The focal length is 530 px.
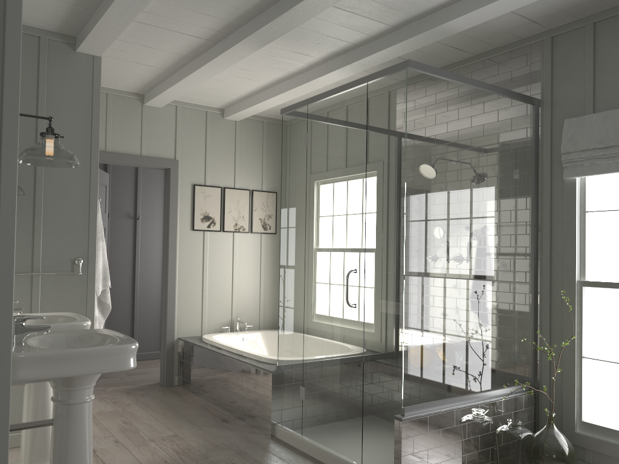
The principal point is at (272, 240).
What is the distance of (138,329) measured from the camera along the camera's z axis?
634cm

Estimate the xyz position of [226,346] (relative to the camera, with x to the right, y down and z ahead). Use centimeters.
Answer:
(-40, 92, 461)

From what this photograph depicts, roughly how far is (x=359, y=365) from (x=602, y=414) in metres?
1.45

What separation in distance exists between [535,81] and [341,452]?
270 centimetres

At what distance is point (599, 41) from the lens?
320 centimetres

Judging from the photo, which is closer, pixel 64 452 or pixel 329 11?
pixel 64 452

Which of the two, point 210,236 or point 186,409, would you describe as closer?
point 186,409

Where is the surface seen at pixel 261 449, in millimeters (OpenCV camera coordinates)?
(-72, 1389, 3551)

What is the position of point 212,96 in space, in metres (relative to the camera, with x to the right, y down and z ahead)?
(-0.56, -1.37, 5.07)

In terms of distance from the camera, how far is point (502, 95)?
3.33 metres

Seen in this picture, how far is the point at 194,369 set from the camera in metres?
4.88

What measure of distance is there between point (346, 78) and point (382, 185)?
181cm

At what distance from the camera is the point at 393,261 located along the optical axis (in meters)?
2.92

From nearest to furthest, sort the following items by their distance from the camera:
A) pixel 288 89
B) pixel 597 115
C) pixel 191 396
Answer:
1. pixel 597 115
2. pixel 288 89
3. pixel 191 396

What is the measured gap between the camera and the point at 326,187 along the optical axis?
3.43 m

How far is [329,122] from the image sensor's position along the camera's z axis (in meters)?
3.42

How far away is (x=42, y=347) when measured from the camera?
2498 mm

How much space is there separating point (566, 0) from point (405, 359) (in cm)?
224

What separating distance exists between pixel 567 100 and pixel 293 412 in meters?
2.69

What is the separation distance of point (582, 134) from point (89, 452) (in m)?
3.23

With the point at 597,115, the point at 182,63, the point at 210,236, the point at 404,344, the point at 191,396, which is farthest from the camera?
the point at 210,236

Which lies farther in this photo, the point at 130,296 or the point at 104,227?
the point at 130,296

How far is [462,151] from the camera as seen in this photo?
312cm
